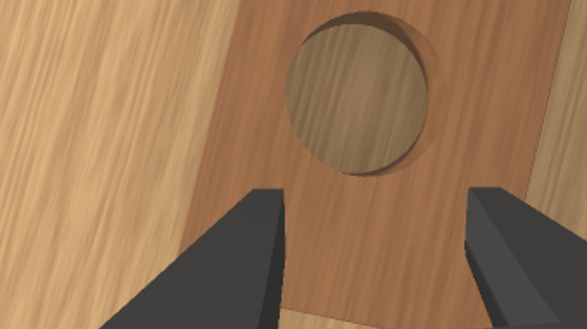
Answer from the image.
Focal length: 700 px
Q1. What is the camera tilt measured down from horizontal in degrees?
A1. About 85°.

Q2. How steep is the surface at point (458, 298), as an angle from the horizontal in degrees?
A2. About 0°.

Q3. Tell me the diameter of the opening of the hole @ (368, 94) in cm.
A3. About 4.4 centimetres.

